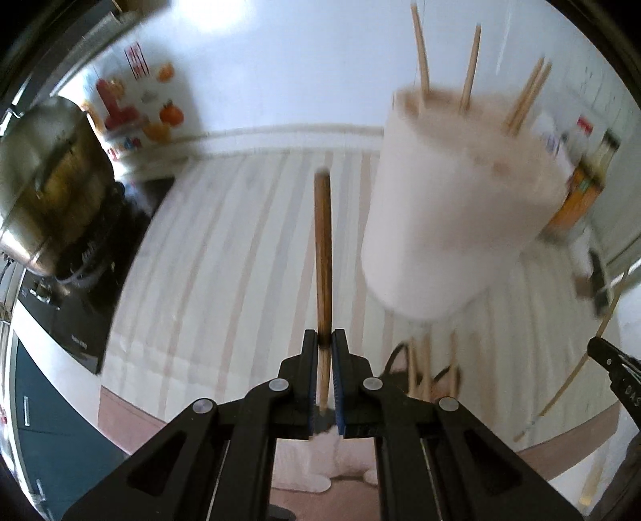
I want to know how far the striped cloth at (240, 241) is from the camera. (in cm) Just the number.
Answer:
32.2
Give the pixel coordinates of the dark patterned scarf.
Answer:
can't see any dark patterned scarf
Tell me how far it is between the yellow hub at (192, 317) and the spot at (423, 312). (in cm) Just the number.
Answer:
no yellow hub in this image
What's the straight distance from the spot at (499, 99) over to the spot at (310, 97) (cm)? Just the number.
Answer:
29.8
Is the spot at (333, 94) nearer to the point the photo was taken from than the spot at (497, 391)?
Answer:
no
